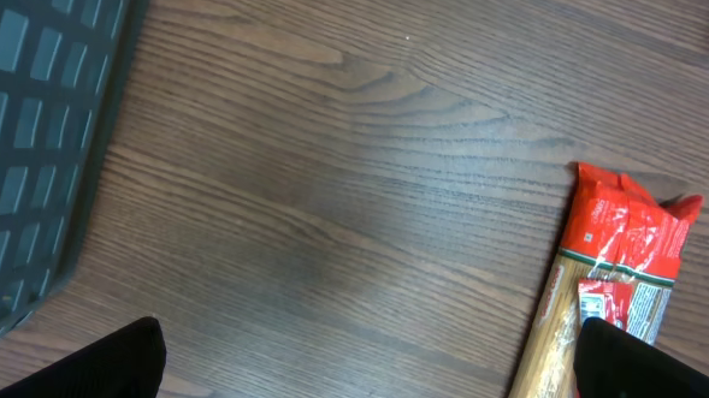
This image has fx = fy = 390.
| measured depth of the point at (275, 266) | 0.306 metres |
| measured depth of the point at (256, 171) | 0.301 metres |
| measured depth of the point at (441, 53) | 0.291 metres |
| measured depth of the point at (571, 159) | 0.294 metres |
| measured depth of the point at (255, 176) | 0.301 metres |
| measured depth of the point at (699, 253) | 0.297 metres |
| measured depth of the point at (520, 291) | 0.303 metres |
